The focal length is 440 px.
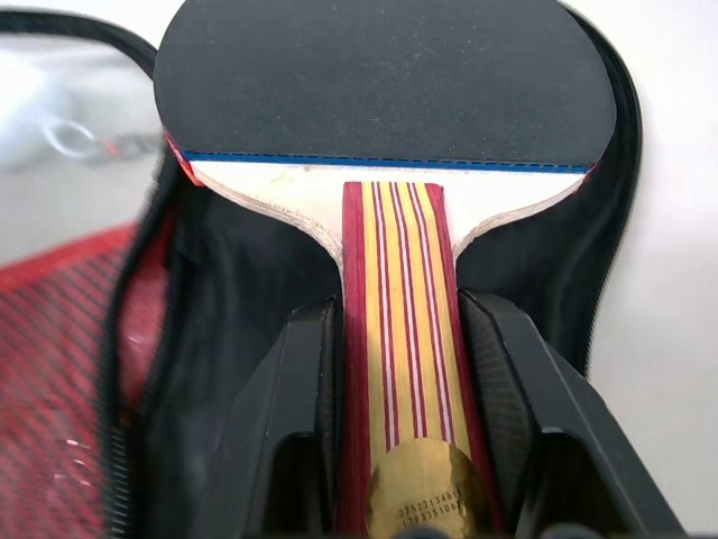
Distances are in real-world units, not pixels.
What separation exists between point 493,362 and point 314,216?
0.186 ft

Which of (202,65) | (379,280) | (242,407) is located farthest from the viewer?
(202,65)

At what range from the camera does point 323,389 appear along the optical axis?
0.066 metres

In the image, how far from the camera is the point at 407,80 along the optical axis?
126 millimetres

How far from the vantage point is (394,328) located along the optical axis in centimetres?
8.4

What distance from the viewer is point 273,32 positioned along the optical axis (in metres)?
0.130

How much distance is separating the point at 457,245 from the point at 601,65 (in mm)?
83

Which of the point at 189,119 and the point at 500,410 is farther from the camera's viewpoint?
the point at 189,119

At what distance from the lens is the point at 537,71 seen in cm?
13.0

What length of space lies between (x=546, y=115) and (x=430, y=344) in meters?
0.083

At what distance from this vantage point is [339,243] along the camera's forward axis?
0.105 meters

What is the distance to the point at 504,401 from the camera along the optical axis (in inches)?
2.58

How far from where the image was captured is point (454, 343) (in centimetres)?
8.3

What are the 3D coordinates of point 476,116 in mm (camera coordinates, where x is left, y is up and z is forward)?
(-34, 43, 124)

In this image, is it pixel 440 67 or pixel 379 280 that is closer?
pixel 379 280

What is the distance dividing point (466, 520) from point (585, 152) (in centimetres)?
10.2

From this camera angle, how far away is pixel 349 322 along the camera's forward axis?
88mm

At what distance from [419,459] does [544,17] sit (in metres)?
0.139

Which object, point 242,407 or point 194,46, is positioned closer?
point 242,407

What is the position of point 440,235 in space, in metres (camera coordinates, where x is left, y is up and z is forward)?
(-0.019, 0.008, 0.099)

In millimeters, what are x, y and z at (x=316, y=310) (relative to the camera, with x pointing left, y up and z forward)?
(7, -8, 85)

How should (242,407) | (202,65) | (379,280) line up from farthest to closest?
(202,65) → (379,280) → (242,407)
